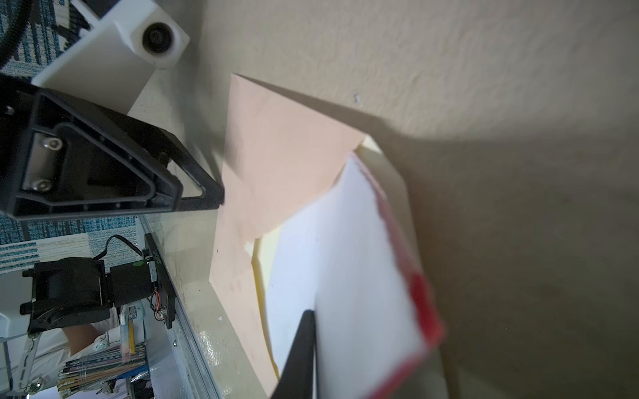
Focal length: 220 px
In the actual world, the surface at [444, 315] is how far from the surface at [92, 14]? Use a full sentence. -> As the crow flies, the surface at [444, 315] to the surface at [92, 14] is 8.8 inches.
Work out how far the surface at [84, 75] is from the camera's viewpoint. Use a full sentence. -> Measured from the camera, the surface at [84, 75] is 5.4 inches away.
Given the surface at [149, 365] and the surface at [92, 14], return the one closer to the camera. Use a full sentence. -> For the surface at [149, 365] versus the surface at [92, 14], closer to the camera is the surface at [92, 14].
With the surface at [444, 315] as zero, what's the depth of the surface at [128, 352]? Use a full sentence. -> The camera's distance to the surface at [128, 352] is greater than its distance to the surface at [444, 315] by 23.7 inches.
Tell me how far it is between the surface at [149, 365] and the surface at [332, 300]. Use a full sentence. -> The actual distance between the surface at [149, 365] and the surface at [332, 300] is close to 34.6 inches.
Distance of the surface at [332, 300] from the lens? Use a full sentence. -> The surface at [332, 300] has a depth from the camera of 3.2 inches.
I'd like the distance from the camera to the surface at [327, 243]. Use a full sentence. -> The camera sees the surface at [327, 243] at a depth of 3.3 inches.
